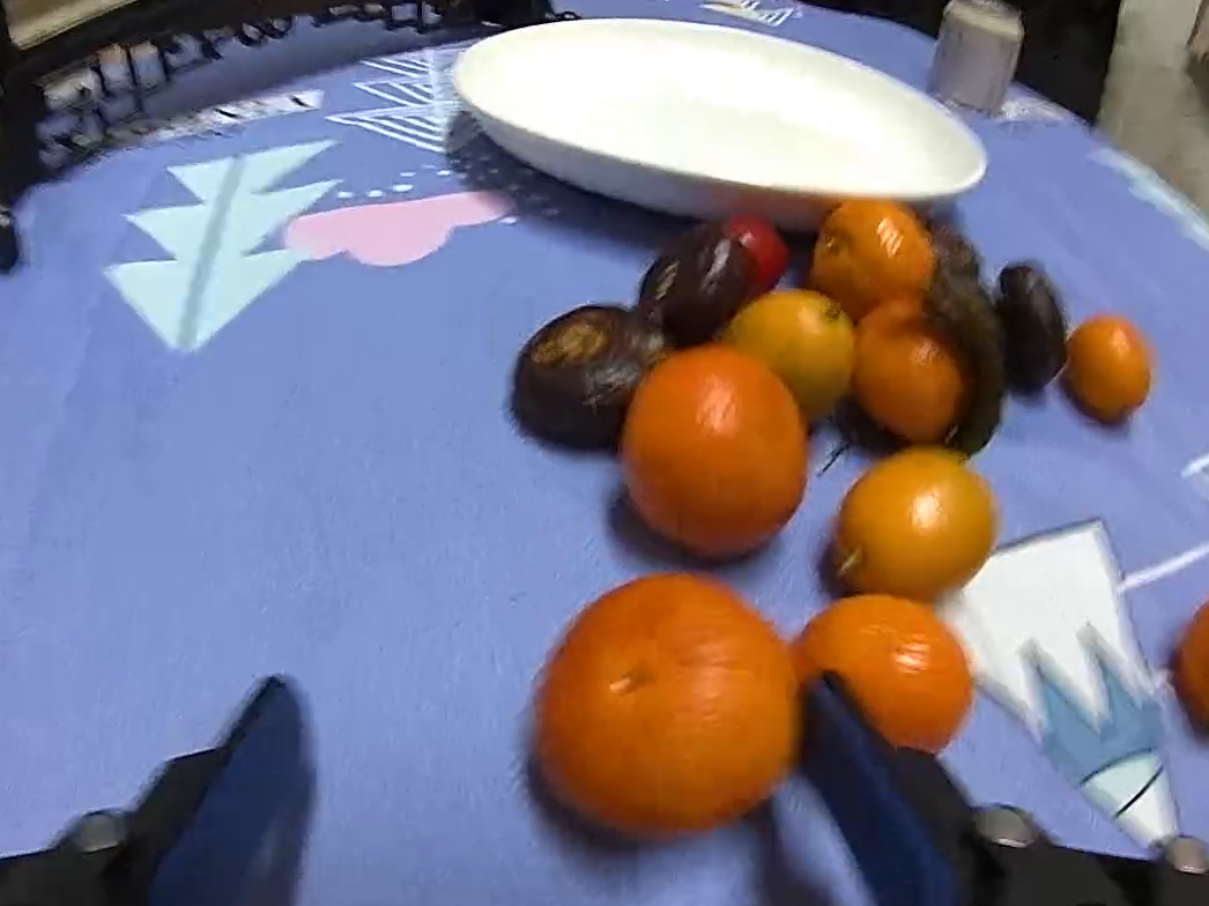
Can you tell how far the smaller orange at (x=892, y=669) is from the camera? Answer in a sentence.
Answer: From the look of it, the smaller orange at (x=892, y=669) is 4.4 inches from the camera.
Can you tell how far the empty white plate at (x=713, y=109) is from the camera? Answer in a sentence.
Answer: From the look of it, the empty white plate at (x=713, y=109) is 13.3 inches from the camera.
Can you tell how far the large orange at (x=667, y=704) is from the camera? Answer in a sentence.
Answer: From the look of it, the large orange at (x=667, y=704) is 4.1 inches from the camera.
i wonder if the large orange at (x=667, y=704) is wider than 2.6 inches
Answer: No.
